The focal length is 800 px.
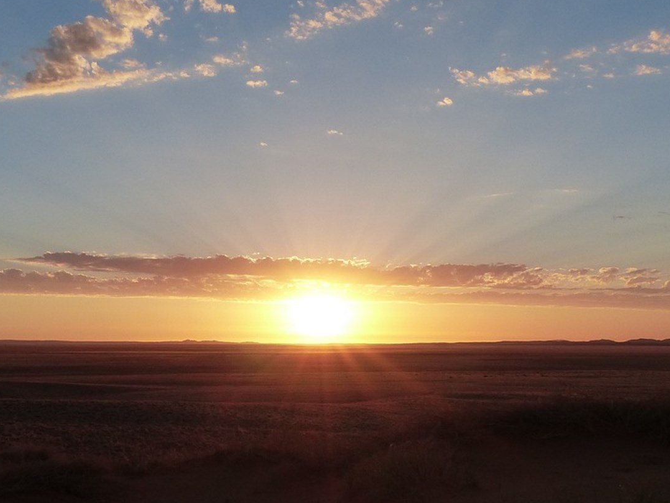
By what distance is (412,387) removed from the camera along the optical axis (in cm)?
4480

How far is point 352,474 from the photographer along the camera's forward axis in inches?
541

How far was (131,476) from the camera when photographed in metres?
15.1

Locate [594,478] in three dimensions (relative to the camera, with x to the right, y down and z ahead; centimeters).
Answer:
(414, 364, 1261)

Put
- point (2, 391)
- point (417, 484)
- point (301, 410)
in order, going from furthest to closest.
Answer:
point (2, 391) > point (301, 410) > point (417, 484)

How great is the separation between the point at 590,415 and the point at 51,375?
51609mm

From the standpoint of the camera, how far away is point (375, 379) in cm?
5389

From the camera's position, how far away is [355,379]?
178 ft

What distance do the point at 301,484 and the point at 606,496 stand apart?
216 inches

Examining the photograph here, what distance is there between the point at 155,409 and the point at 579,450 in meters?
19.5

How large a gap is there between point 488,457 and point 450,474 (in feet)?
5.85

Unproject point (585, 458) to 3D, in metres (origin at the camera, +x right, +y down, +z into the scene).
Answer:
(4.45, 3.70, 14.09)

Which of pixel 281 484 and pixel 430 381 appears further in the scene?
pixel 430 381

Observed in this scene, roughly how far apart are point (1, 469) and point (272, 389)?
1194 inches

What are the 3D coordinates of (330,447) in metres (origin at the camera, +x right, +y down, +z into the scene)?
(-0.10, 4.02, 15.95)

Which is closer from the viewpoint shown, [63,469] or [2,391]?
[63,469]

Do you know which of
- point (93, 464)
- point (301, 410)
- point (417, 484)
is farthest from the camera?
point (301, 410)

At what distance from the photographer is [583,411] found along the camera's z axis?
15.5m

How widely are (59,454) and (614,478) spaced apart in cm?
1236

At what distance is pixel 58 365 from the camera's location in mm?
73437

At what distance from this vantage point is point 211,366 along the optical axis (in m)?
73.7

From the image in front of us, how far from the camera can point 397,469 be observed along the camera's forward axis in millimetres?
13042

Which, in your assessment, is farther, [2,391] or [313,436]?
[2,391]
